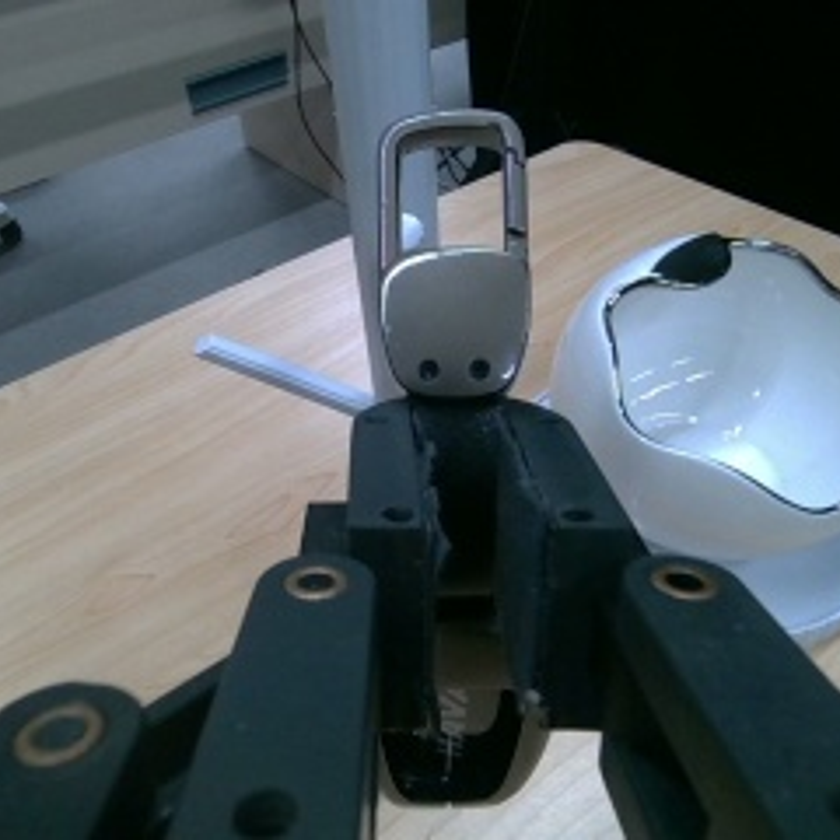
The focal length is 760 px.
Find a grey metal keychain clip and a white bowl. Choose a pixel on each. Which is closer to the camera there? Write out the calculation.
Grey metal keychain clip: pixel (456, 288), depth ≈ 10.5 cm
White bowl: pixel (729, 383), depth ≈ 34.7 cm
Comparison: 10.5 < 34.7
Answer: grey metal keychain clip
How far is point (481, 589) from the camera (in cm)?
10.5
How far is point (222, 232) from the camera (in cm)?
180.6
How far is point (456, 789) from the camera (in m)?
0.106
